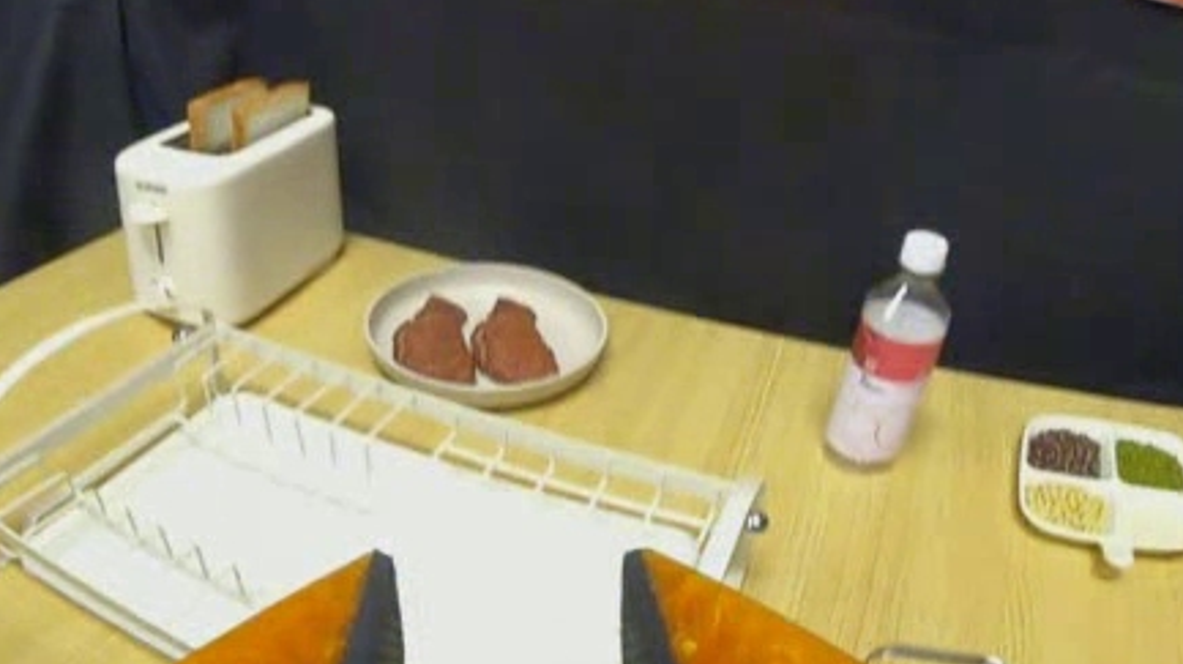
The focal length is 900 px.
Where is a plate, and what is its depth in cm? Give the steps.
Position in the image: (484, 282)
Opposite edges: (367, 336), (607, 336)
Size in the image = 607 - 367 = 240 px
True size ≈ 19.3 cm
Depth = focal length × true size / size in the image = 900 × 19.3 / 240 = 72.4 cm
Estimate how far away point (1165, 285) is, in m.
0.62
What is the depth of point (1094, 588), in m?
0.42
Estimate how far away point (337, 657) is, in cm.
10.7
